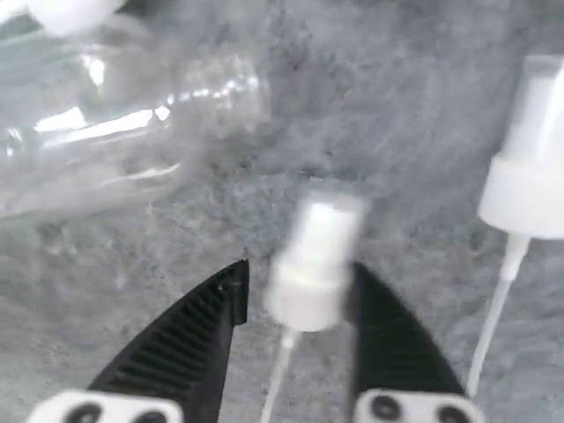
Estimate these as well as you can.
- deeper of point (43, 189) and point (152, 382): point (43, 189)
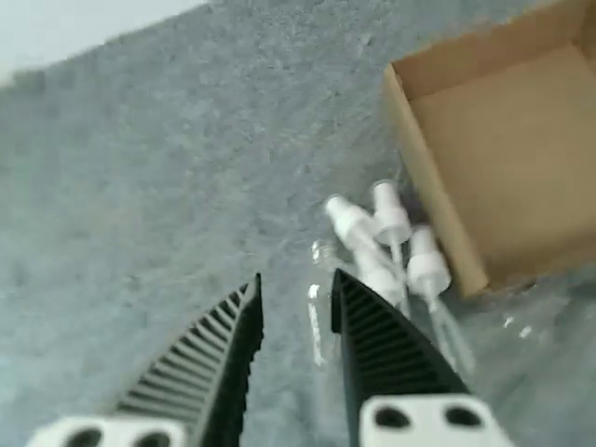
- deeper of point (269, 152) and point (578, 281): point (269, 152)
